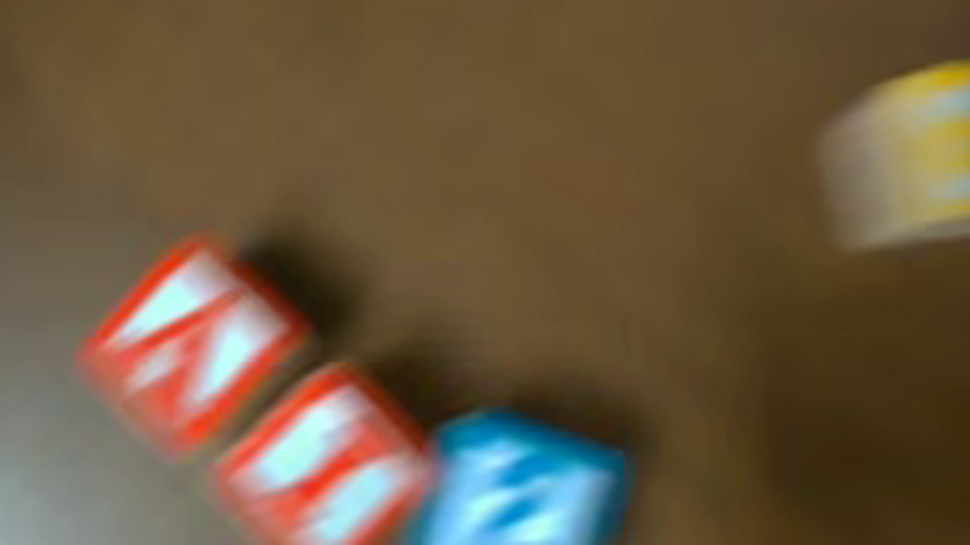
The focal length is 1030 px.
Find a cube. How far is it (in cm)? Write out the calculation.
Position in the image: (508, 533)
Edges: (438, 485), (605, 541)
Span in the image = sqrt((605 - 438)^2 + (541 - 485)^2) = 176 px
Actual span ≈ 3.2 cm
Depth = focal length * actual span / span in the image = 1030 * 3.2 / 176 = 18.7 cm
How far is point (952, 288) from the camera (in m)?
0.219
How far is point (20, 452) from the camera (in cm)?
21.6
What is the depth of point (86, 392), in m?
0.217
